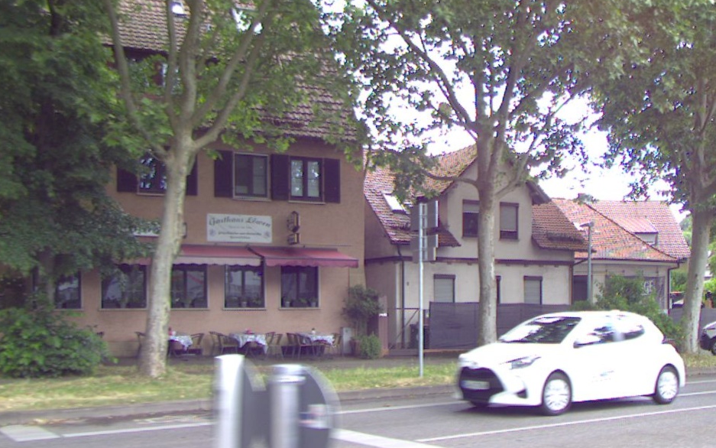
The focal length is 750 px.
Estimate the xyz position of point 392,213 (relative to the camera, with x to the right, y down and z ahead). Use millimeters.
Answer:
(1180, -332, 26028)

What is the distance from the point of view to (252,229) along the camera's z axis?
23094mm

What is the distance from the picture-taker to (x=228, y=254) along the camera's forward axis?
816 inches

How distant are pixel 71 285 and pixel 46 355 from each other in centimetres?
1014

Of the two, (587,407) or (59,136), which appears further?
(59,136)

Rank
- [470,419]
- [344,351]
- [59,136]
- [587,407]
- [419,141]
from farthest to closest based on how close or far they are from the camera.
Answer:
[344,351]
[419,141]
[59,136]
[587,407]
[470,419]

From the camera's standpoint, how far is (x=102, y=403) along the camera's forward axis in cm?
1090

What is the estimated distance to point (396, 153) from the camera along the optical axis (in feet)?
59.7

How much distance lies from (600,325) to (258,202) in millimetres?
12790

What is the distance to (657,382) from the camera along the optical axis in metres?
11.9

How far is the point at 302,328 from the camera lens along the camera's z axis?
23.2m

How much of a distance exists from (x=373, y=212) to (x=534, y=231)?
6583 mm

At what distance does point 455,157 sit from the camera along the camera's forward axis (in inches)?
1086

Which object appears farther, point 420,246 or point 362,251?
point 362,251

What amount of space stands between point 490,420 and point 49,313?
1116 cm

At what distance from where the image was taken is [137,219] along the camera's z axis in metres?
18.0

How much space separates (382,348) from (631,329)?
11620 mm

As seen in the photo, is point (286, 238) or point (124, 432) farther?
point (286, 238)

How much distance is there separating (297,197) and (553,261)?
10.8 m

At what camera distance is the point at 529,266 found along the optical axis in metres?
28.2

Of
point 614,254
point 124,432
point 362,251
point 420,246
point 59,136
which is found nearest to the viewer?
point 124,432

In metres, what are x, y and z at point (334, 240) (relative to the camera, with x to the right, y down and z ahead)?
(-0.75, 0.52, 24.13)

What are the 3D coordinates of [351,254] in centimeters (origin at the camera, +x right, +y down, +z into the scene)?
(-18, 88, 2204)
